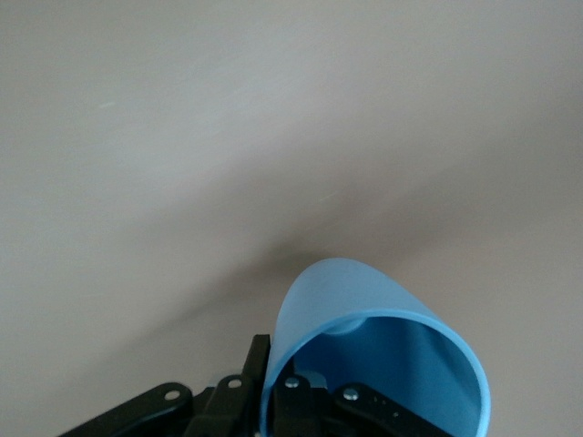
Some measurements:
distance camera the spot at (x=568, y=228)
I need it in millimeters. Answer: 293 millimeters.
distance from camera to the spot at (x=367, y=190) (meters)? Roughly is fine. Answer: 0.27 meters.
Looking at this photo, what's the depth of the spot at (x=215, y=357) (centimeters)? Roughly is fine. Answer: 29 centimeters.
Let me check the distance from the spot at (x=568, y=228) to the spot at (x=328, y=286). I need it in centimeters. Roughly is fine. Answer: 25 centimeters.
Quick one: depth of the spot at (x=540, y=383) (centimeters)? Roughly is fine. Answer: 33 centimeters.
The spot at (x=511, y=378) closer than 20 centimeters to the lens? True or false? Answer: False.
